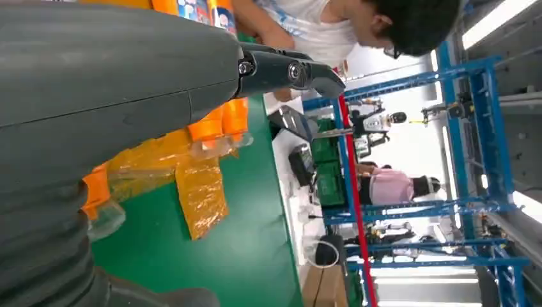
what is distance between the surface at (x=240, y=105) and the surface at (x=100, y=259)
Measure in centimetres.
about 32.9 centimetres

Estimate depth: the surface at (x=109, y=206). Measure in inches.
about 9.9 inches

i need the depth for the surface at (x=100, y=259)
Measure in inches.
about 11.8 inches

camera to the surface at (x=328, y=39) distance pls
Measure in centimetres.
about 81.5 centimetres

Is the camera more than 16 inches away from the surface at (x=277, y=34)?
yes

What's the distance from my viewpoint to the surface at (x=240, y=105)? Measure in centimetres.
about 51.9 centimetres

